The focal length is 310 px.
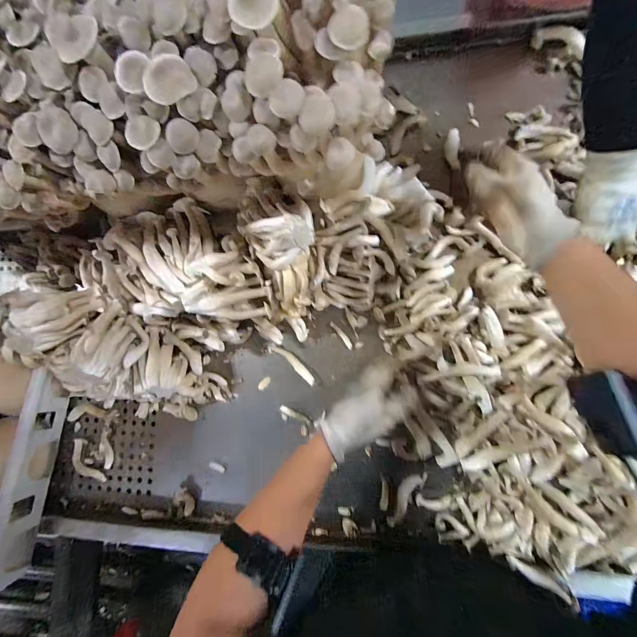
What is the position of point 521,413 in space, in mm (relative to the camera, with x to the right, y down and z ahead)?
(294, 138, 443)

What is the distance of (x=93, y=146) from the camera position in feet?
0.980

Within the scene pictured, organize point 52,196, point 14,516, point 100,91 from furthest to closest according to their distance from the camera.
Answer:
point 14,516 > point 52,196 > point 100,91

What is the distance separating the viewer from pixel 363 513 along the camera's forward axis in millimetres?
495

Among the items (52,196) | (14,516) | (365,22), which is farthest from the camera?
(14,516)

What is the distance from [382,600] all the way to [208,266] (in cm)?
54.6

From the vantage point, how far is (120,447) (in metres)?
0.581

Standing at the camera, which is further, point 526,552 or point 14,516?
point 14,516

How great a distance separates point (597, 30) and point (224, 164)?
1.439 ft

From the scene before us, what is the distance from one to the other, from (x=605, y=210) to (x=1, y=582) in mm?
1081

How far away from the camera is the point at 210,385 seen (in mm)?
542

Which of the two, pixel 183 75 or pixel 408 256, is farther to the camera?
pixel 408 256

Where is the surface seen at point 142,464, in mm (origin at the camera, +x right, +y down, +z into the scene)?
(-330, 274, 575)

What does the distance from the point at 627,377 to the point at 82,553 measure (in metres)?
2.097

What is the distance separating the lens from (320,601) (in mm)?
462

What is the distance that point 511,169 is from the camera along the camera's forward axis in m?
0.323

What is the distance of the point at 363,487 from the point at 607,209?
0.530m

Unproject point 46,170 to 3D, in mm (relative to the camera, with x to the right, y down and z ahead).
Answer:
(-299, -162, 336)

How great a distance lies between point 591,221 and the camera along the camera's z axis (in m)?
0.414

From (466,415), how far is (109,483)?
649 mm

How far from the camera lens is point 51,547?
4.587 feet

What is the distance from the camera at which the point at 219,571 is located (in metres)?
0.325
